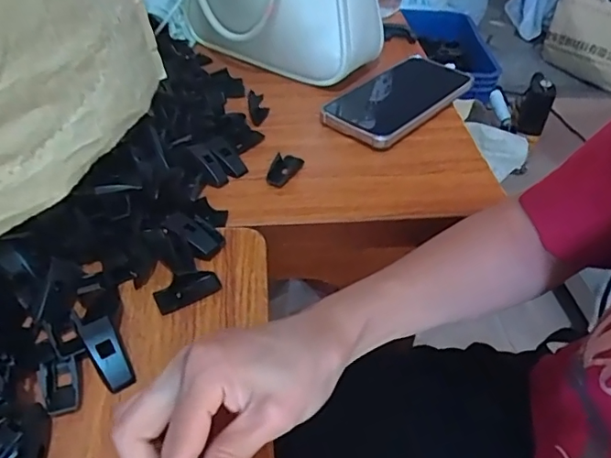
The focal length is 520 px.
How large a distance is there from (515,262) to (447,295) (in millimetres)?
57

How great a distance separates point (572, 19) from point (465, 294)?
173.5cm

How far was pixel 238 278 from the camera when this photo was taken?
0.36 m

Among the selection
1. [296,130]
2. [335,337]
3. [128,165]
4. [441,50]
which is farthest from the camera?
[441,50]

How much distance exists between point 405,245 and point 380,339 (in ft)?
0.49

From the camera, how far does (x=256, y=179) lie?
0.44 metres

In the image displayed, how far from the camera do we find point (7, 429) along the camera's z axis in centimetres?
25.2

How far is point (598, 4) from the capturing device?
1643 millimetres

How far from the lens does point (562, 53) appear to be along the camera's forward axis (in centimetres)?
178.4

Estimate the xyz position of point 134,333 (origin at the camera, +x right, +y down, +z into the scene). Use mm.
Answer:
(-106, 65, 327)

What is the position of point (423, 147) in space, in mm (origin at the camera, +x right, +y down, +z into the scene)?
(110, -76, 485)

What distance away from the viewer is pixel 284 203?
1.385 ft

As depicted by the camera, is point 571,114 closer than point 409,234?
No

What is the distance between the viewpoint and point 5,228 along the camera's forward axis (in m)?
0.31

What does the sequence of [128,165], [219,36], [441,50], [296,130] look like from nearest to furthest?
[128,165] < [296,130] < [219,36] < [441,50]

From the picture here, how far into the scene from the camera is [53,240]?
1.096ft

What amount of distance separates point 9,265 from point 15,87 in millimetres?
106

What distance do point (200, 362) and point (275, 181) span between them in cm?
22.6

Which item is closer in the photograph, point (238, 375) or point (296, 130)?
point (238, 375)

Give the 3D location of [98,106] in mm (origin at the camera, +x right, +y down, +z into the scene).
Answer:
(-135, -80, 346)

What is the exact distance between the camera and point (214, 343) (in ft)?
0.80

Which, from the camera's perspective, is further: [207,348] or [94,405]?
[94,405]

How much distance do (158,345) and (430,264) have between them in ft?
0.57
